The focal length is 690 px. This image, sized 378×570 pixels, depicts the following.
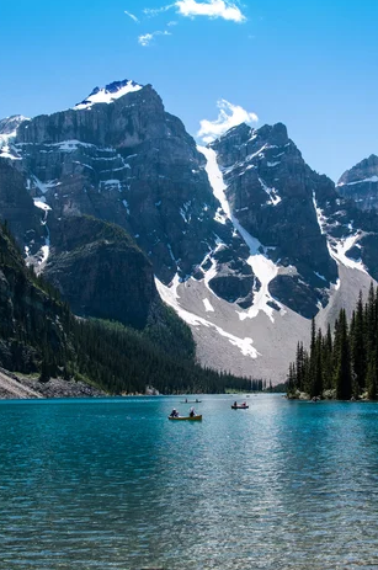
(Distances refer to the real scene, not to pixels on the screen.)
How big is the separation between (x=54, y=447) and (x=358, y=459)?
2729 cm

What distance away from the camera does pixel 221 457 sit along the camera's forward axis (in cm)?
5327

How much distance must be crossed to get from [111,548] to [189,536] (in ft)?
10.7

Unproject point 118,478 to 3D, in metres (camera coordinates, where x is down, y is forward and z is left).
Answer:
(11.32, 40.17, 4.10)

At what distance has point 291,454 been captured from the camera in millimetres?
52889

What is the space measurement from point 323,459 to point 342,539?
2516 centimetres

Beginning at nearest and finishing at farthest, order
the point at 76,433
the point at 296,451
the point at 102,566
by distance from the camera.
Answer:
the point at 102,566 < the point at 296,451 < the point at 76,433

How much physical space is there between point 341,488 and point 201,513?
30.7 ft

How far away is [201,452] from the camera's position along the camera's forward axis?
2260 inches

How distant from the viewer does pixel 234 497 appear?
1313 inches

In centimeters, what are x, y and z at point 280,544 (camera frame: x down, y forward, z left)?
(899, 2352, -315)

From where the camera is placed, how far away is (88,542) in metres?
24.1

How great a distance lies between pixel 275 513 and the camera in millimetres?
29043

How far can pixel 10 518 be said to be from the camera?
28580mm

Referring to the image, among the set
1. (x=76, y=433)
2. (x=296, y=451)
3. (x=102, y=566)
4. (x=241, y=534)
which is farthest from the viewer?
(x=76, y=433)

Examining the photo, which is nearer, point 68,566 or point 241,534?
point 68,566

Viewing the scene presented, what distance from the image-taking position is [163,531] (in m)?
25.9

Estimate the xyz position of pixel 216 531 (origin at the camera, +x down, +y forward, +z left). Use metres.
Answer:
(9.36, 25.92, -1.03)

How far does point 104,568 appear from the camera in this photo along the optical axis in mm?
20900

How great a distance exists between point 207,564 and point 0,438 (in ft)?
173

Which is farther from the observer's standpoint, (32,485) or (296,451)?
(296,451)

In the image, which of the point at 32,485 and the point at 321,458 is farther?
the point at 321,458

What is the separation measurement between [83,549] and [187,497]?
35.9 ft
